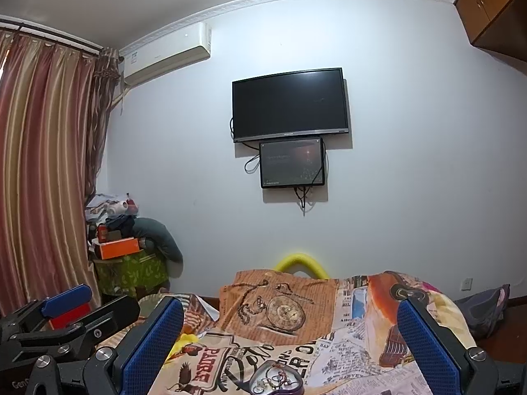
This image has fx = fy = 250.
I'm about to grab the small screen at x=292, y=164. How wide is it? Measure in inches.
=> Approximately 15.4 in.
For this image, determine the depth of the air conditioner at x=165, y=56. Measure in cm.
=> It's about 147.3 cm away.
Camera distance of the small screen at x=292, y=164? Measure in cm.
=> It's about 149.8 cm away.
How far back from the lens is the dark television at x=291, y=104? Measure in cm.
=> Close to 143.6 cm.
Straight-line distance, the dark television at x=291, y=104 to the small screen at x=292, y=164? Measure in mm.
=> That's roughly 381 mm.
